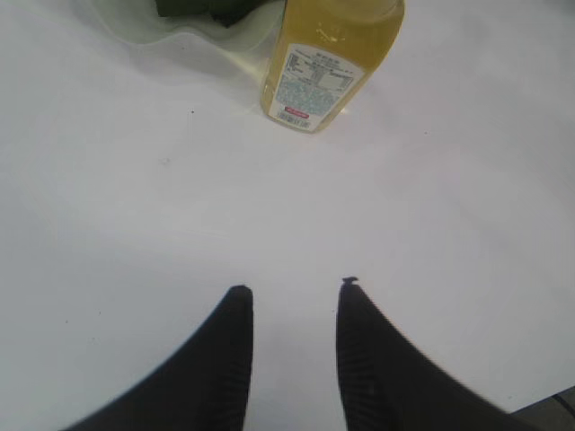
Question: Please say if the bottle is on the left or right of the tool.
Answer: right

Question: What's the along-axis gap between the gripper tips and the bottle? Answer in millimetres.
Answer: 134 millimeters

